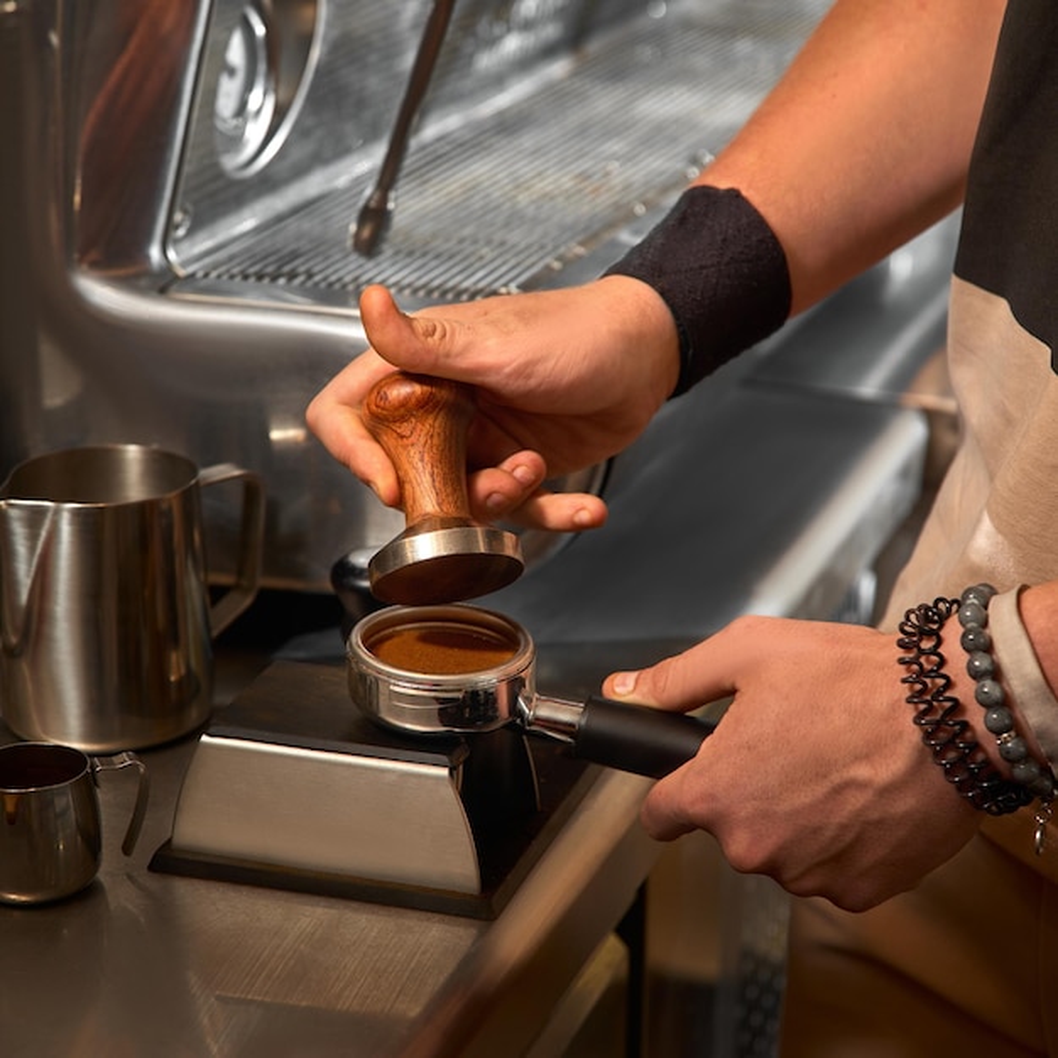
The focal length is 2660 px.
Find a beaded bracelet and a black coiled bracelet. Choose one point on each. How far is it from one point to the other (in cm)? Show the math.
Beaded bracelet: pixel (999, 708), depth ≈ 92.1 cm
Black coiled bracelet: pixel (945, 712), depth ≈ 92.5 cm
Gap in the image plane ≈ 1.8 cm
Depth gap = 92.5 − 92.1 = 0.4 cm
Straight-line distance = √(gap in the image plane² + depth gap²) = √(1.8² + 0.4²) = 1.8 cm
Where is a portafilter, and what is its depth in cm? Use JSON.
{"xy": [499, 688], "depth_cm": 99.2}
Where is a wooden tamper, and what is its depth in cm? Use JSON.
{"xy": [433, 497], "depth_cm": 101.0}
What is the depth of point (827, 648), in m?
0.957
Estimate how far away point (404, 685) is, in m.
0.992
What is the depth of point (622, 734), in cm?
98.4
